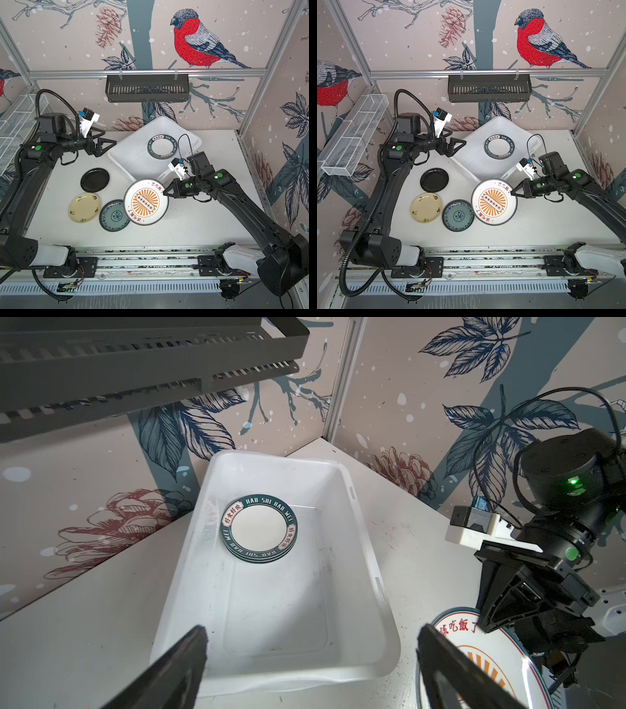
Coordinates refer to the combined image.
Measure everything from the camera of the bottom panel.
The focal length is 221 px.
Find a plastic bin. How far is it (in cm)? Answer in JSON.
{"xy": [271, 605], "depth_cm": 44.8}
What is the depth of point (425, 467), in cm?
76.1
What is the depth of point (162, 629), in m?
0.268
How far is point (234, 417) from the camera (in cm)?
54.9
